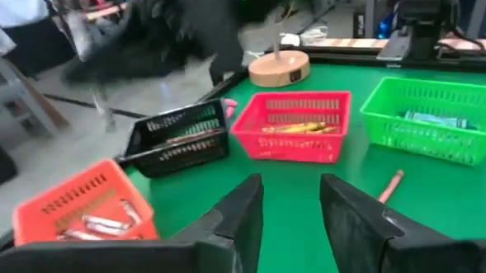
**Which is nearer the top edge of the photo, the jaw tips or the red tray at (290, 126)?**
The red tray at (290, 126).

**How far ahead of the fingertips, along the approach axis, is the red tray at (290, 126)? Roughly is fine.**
0.31 m.

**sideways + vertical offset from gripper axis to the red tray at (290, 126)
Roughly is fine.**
0.03 m right and 0.07 m down.

